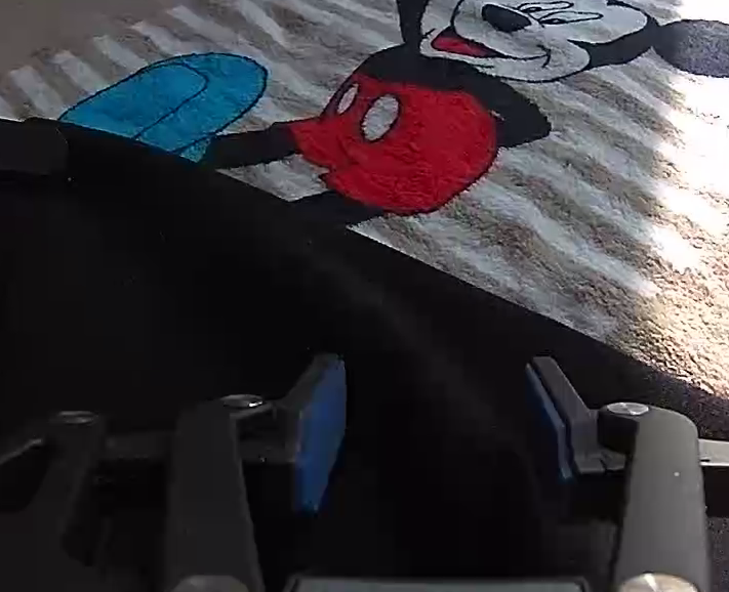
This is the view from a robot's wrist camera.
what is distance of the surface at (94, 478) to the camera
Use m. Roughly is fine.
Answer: 0.08
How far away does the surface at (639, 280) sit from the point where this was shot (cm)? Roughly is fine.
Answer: 23
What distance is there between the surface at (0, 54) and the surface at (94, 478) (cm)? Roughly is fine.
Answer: 36
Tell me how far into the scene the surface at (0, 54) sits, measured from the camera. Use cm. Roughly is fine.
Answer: 37
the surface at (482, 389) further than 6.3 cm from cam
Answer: yes
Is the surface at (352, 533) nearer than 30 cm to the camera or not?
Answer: yes
